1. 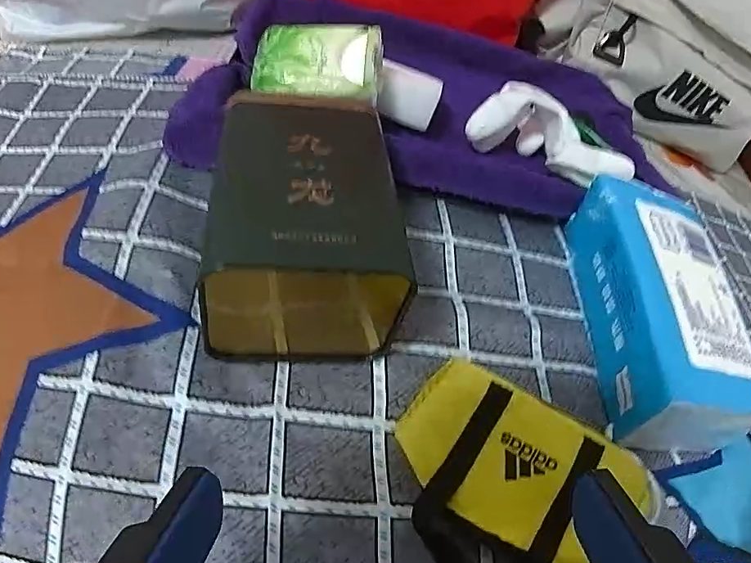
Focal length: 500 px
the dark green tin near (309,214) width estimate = 7.5 cm
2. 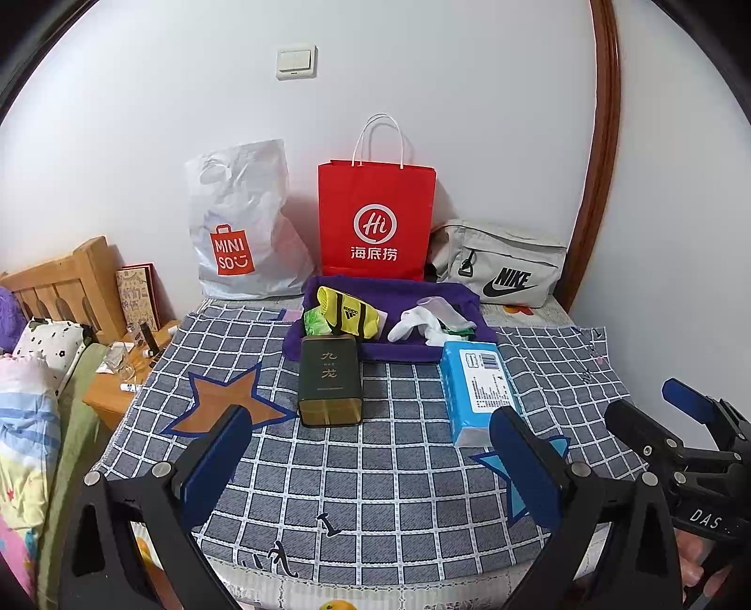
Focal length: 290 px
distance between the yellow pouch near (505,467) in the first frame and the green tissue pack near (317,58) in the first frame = 24.7 cm
